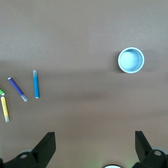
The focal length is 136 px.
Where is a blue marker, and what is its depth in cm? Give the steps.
Position in the image: (35, 84)
Edges: (34, 70), (37, 98)
Span in pixels = √((37 - 34)² + (98 - 70)²) = 28 px
Actual span ≈ 13.1 cm
Depth = focal length · actual span / span in pixels = 136 · 13.1 / 28 = 63.6 cm
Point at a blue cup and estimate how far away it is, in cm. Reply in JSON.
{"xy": [131, 60], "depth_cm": 56.1}
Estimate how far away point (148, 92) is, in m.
0.588
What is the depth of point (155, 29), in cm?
52.9
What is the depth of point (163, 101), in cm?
59.1
